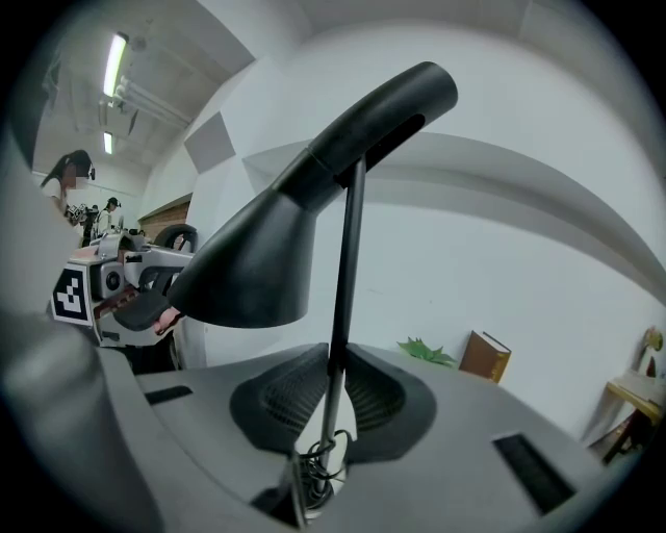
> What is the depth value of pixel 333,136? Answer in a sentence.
In camera coordinates, pixel 333,136 has a depth of 7.8 centimetres.
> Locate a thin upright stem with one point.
347,259
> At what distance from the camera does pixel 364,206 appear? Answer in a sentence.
Pixel 364,206 is at a depth of 50.3 centimetres.
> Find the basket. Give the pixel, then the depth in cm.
I can't find the basket in this picture.
